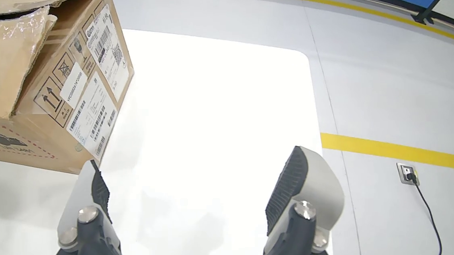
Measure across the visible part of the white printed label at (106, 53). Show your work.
Real size ≈ 13.5 cm
Edges: (95, 17), (120, 96)
Size in pixels = sqrt((120 - 95)^2 + (96 - 17)^2) = 83 px
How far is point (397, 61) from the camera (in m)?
1.448
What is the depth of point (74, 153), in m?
0.252
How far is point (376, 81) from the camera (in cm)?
132.5
